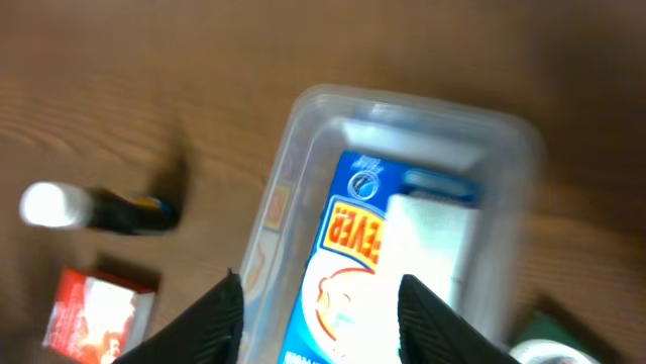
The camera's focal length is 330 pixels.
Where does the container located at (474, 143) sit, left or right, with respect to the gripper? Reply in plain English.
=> For alignment with the container located at (474, 143), the direction of travel is right.
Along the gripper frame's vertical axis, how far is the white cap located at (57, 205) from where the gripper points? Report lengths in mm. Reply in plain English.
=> In the tool frame, the vertical correction needed to align with the white cap located at (57, 205) is 34 mm down.
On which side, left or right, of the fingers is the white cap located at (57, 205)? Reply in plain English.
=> From the hand's current position, the white cap located at (57, 205) is to the left.
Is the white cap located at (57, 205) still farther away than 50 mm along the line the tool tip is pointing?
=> Yes.
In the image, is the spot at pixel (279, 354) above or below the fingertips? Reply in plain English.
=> In the image, the spot at pixel (279, 354) is below the fingertips.
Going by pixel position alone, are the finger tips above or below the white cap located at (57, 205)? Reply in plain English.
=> In the image, the finger tips are below the white cap located at (57, 205).
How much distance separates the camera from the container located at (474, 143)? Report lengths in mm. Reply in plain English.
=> The depth of the container located at (474, 143) is 178 mm.
